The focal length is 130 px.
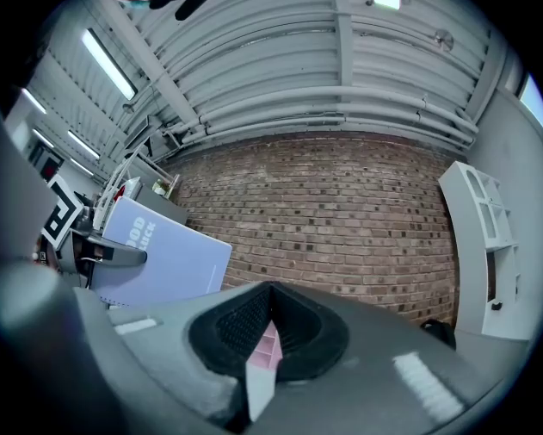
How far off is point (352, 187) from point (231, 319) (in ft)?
3.480

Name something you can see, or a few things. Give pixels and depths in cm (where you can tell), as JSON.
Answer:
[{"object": "notebook", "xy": [160, 252], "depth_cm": 18.7}, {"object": "organizer", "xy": [263, 345]}]

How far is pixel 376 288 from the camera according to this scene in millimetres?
591

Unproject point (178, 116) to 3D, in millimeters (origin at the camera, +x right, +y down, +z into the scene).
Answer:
(-1423, -1545, 1442)

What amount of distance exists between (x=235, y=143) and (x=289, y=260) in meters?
1.473

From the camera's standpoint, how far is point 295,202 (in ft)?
3.074

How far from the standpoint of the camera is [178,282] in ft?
0.660

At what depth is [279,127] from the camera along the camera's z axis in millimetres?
1372

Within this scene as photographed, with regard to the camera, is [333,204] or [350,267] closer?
[350,267]

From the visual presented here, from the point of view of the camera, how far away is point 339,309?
0.062 m

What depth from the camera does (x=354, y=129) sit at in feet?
3.595

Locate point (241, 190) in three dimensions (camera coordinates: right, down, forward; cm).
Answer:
(-26.5, -23.5, 111.5)

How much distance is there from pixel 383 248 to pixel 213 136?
1956 millimetres

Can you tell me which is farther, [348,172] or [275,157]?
[275,157]

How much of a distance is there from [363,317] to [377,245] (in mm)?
893

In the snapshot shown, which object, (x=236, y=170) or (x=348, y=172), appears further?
(x=236, y=170)

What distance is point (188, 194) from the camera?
1.315m

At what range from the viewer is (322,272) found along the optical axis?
0.717 m
